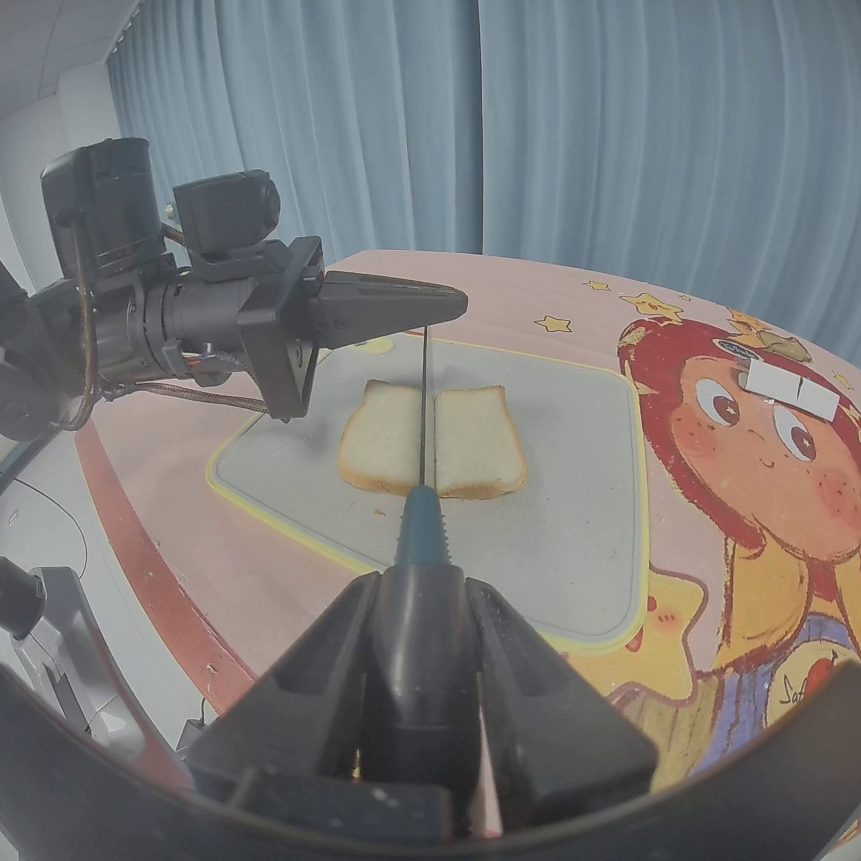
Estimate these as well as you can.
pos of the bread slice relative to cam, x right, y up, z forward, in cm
(2.7, -0.6, 17.1)
